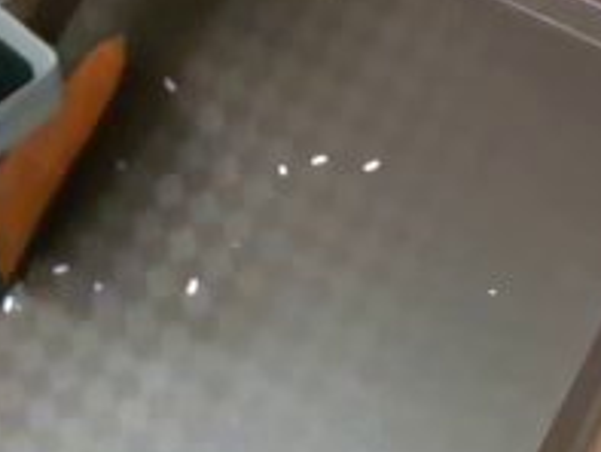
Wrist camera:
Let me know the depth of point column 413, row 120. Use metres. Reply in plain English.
The depth is 0.417 m.

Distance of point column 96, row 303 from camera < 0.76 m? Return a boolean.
true

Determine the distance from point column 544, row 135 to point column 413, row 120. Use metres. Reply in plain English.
Roughly 0.056 m in a straight line.

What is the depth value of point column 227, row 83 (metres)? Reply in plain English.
Depth: 0.442 m.

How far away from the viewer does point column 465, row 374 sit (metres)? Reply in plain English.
The depth is 0.395 m.

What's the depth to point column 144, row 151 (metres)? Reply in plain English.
0.446 m.

